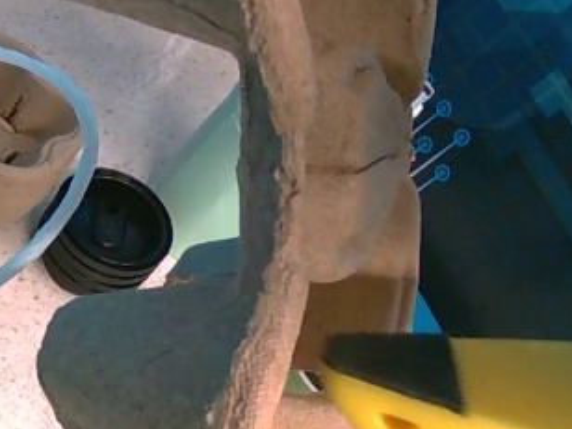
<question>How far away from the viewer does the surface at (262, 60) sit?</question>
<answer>Around 0.070 meters</answer>
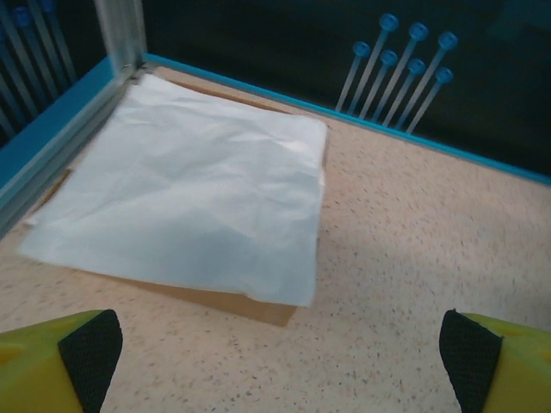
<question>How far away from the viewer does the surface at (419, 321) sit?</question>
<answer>Around 0.309 meters</answer>
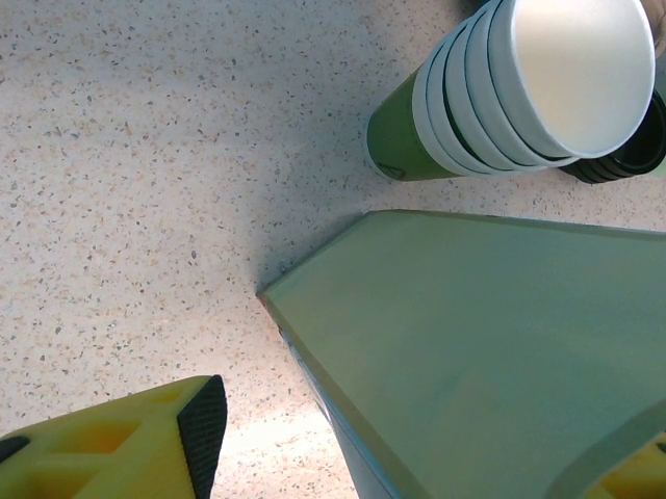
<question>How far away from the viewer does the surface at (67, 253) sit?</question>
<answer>Around 0.256 meters</answer>
